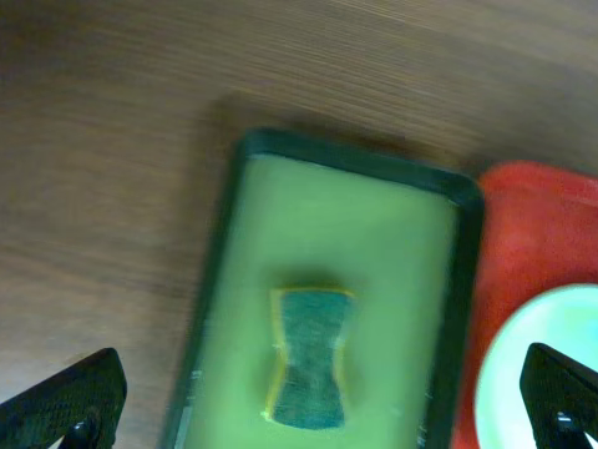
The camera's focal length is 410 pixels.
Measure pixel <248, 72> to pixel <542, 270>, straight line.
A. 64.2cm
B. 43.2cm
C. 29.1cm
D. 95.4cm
C
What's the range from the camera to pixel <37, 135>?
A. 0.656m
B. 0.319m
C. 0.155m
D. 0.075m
B
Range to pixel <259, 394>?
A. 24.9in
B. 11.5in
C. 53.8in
B
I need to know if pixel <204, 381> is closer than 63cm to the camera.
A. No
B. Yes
B
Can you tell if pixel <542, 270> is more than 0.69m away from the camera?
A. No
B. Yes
A
